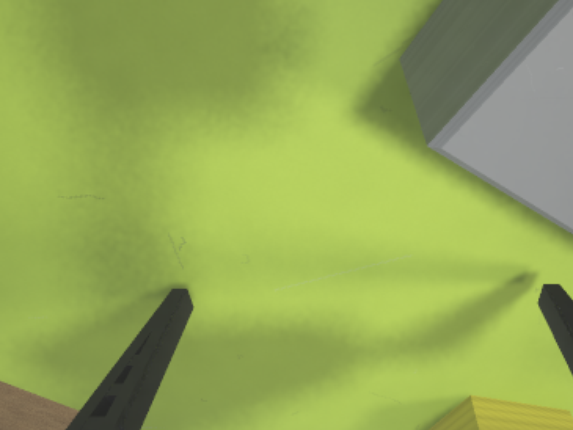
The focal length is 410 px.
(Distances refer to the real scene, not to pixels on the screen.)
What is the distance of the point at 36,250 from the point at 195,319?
0.160 ft

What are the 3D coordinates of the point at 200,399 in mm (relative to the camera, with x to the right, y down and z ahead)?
(-34, 77, 183)

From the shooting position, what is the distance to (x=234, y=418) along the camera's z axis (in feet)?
0.637

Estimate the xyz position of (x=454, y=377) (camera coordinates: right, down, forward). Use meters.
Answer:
(0.069, 0.067, 0.161)

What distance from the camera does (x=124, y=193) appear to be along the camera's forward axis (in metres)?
0.110

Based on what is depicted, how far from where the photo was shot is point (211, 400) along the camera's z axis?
0.184 m

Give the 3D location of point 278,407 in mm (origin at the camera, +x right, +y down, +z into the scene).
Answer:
(-2, 84, 185)

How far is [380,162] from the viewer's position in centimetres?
9.6

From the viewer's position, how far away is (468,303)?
0.422ft

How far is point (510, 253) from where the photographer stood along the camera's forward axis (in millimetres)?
112

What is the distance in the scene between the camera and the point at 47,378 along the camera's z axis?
6.95 inches

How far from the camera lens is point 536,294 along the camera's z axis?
123mm

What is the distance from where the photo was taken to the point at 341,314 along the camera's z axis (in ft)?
0.450
